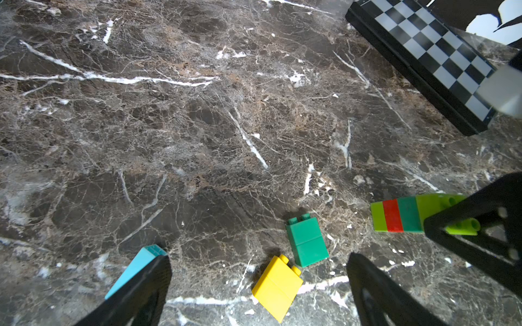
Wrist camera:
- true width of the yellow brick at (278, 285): 3.5cm.
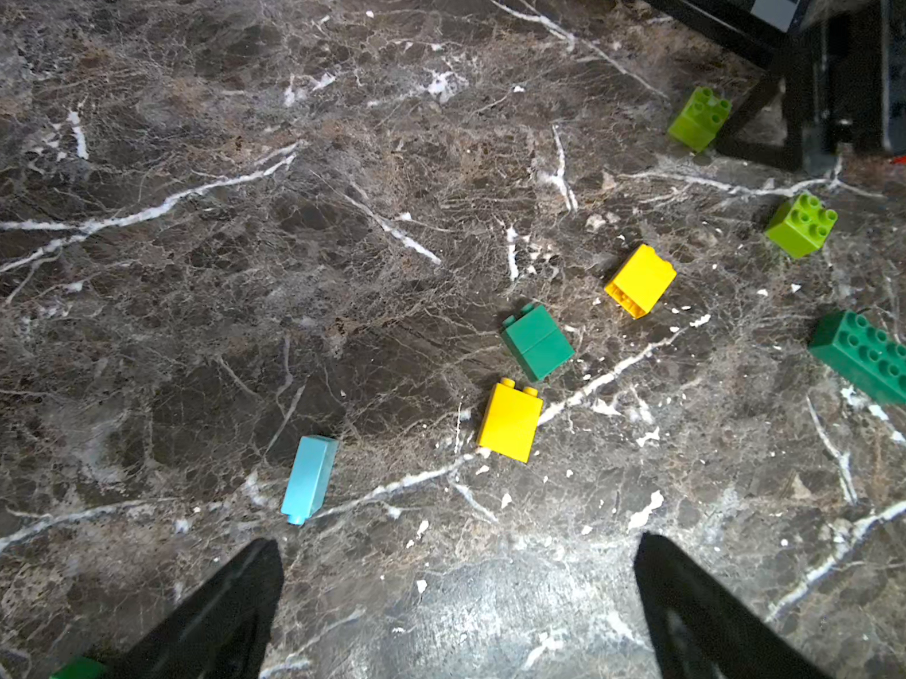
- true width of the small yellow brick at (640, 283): 4.1cm.
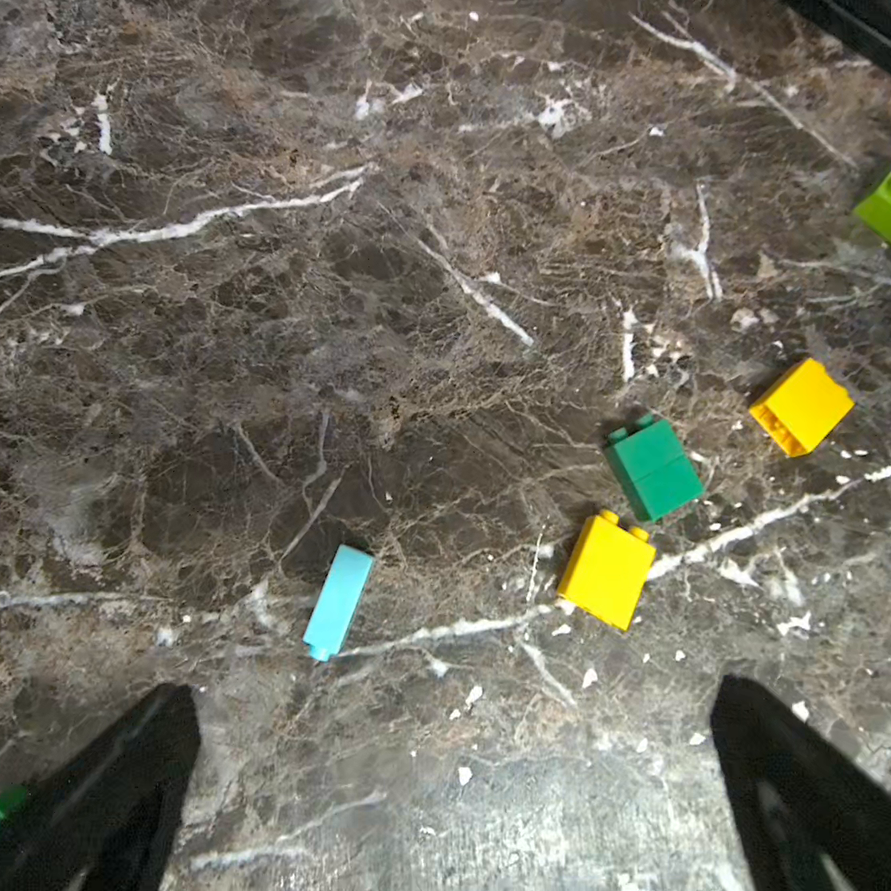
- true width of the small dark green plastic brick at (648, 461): 3.6cm.
